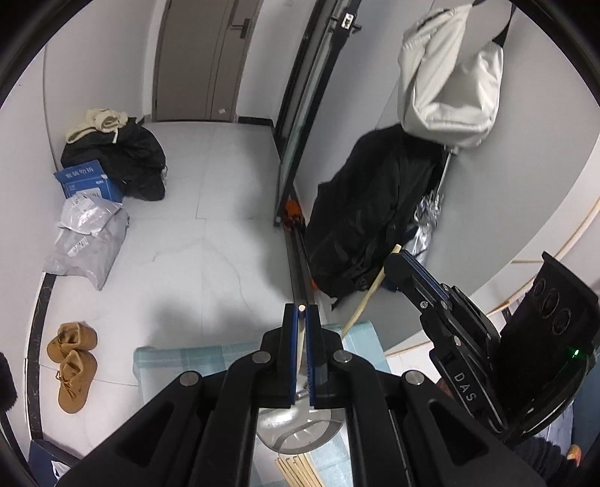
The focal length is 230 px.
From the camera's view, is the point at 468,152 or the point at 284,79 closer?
the point at 468,152

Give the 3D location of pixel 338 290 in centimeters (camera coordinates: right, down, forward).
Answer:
(9.6, 8.5, 55.9)

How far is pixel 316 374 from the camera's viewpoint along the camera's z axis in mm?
72

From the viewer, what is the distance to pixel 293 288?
0.956m

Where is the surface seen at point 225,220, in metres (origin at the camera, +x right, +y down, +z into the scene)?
(-0.366, -0.172, 1.096)

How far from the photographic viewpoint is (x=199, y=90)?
1.600 m

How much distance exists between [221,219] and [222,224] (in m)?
0.038

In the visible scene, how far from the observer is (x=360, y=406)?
5.3 centimetres

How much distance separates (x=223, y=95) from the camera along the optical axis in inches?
67.28

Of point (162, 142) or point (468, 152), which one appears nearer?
point (468, 152)

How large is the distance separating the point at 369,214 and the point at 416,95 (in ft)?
0.750

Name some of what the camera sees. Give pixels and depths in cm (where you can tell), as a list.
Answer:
- light blue checked cloth (179, 360): 30.4 cm
- steel bowl (300, 427)
- blue box (86, 183)
- pale wooden chopstick (300, 345)
- black coat (375, 210): 39.5 cm

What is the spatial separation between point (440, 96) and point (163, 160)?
3.836 ft

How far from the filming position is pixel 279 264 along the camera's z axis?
101.7 centimetres

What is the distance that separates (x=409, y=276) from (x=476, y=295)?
1.175ft

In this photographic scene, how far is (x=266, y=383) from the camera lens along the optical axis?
6.9 centimetres

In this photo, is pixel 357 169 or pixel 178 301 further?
pixel 178 301

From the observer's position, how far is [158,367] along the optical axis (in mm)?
282
